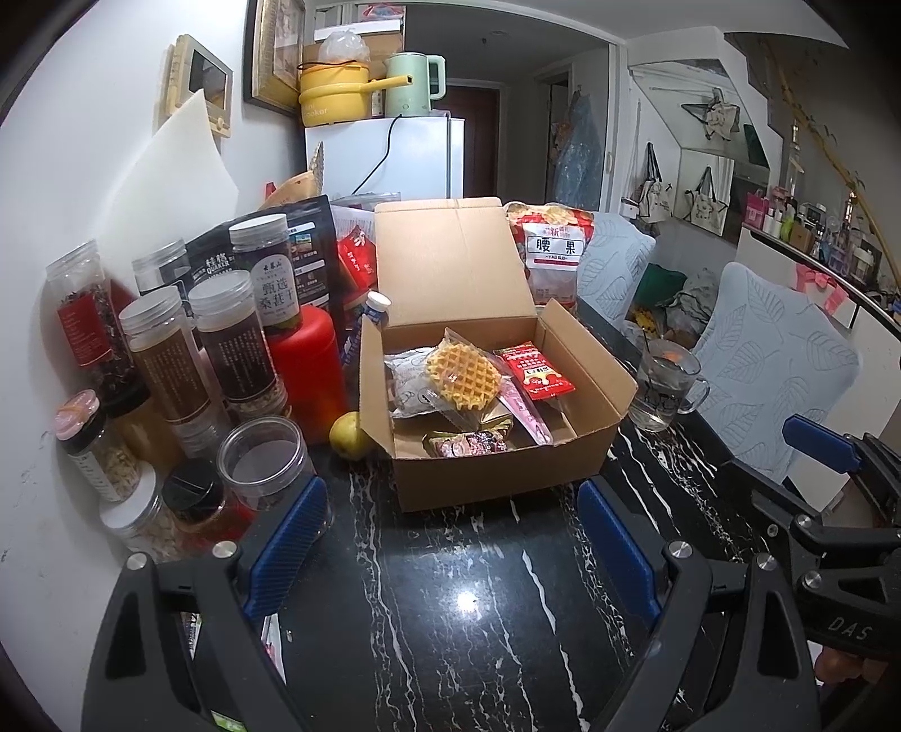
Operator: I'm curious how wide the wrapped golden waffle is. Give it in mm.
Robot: 91mm
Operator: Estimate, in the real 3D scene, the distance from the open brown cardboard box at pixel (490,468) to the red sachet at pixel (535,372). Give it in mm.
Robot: 171mm
